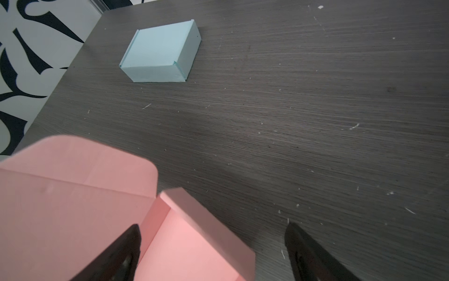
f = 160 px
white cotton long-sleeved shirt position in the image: no white cotton long-sleeved shirt in this image
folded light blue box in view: yes
